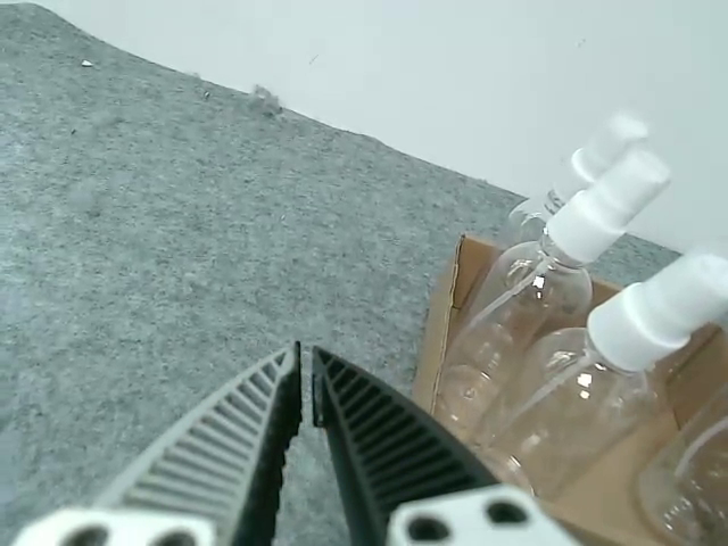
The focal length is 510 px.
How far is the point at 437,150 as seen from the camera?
53.5 centimetres

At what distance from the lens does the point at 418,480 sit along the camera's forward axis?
8.8 centimetres

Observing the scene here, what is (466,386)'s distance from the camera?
0.29m

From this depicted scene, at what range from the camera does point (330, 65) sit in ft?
1.71

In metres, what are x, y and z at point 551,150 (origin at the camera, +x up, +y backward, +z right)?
(0.124, -0.501, 0.185)

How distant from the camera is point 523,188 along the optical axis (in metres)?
0.53

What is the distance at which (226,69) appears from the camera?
54.6 centimetres

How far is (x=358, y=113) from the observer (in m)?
0.54

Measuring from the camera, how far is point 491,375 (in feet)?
0.94

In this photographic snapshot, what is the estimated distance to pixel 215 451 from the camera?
0.310ft

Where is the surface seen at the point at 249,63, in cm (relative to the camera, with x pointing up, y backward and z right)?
(22.5, -54.0, -11.7)
